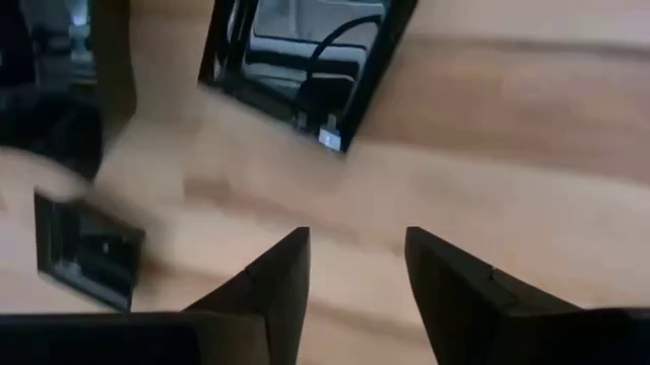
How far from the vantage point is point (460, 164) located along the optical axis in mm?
123

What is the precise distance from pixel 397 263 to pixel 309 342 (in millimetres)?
77

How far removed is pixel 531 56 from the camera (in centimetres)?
10.3

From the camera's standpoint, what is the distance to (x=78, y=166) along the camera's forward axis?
0.13m

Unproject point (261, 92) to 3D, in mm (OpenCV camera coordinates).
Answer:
(-25, -33, 120)

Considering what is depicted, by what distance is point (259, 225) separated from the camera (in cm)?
15.8

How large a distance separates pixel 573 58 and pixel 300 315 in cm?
11.2

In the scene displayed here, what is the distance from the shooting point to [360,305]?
0.16 meters

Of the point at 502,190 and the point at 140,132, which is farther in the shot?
the point at 140,132

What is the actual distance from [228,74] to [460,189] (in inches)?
3.84

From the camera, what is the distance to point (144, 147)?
0.16 metres

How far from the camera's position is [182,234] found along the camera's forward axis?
6.85 inches

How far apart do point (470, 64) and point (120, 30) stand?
0.14m

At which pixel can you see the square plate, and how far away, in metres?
[304, 61], 0.113 metres

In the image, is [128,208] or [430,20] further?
[128,208]

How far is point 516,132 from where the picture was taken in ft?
0.37

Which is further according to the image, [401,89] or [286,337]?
[401,89]

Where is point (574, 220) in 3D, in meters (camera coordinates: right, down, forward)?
(0.089, 0.014, 0.120)
